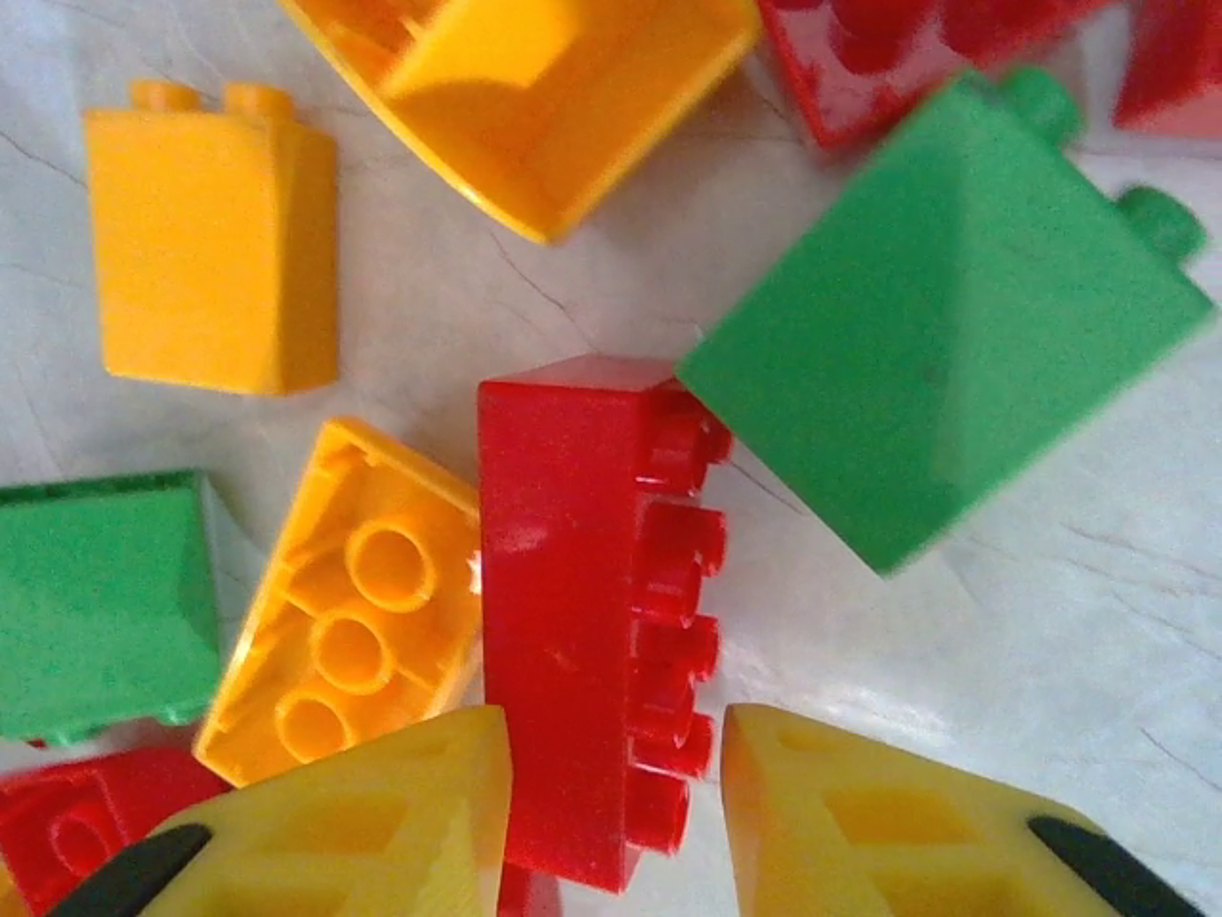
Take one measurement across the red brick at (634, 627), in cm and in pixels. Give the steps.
Physical size ≈ 3.1 cm
Opposite edges: (484, 627), (716, 627)
Apparent size = 716 - 484 = 232 px
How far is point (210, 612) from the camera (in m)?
0.127
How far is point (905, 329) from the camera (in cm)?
7.1
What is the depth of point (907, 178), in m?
0.068
